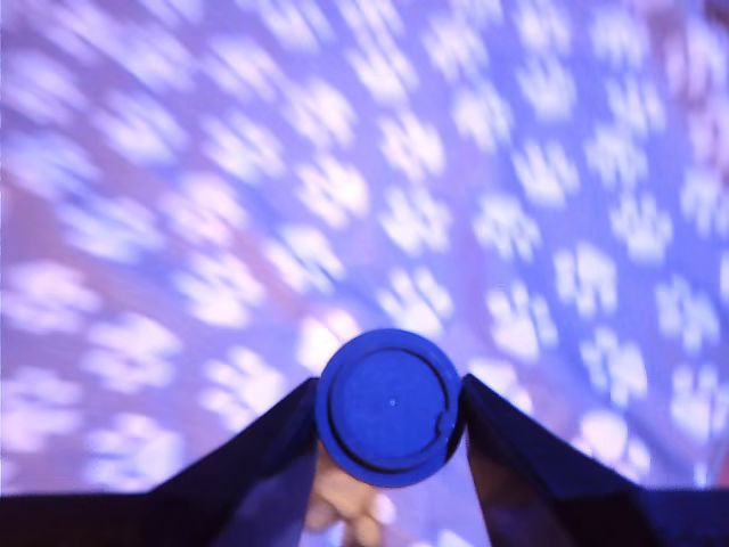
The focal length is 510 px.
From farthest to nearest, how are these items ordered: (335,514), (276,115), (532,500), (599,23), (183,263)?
(599,23)
(276,115)
(183,263)
(335,514)
(532,500)

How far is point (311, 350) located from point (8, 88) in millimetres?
190

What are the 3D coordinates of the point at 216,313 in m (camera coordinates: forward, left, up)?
(0.220, 0.065, -0.015)

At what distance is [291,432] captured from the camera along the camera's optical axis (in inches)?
3.88

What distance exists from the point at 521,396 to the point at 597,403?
0.108 ft

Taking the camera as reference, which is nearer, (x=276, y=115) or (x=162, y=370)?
(x=162, y=370)

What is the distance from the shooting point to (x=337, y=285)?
0.751 feet

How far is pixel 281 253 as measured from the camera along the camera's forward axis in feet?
0.757

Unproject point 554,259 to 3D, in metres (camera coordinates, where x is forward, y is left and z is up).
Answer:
(0.244, -0.088, 0.009)

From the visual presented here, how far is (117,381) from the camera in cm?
20.8

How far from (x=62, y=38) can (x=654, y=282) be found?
0.311 metres

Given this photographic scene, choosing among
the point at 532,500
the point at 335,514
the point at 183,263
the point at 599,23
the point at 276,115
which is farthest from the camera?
the point at 599,23

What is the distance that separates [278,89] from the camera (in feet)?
0.848

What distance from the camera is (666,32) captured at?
289 mm

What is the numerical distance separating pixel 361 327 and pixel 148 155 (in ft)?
0.417

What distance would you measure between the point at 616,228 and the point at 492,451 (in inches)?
7.60

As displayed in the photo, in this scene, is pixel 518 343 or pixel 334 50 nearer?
pixel 518 343

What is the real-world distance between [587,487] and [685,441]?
0.185m

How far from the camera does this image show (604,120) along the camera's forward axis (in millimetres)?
273

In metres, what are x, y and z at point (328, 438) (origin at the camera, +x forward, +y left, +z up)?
(0.117, 0.009, -0.036)

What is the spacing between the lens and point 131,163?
9.34 inches

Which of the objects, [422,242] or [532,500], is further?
[422,242]

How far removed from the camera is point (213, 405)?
0.686ft
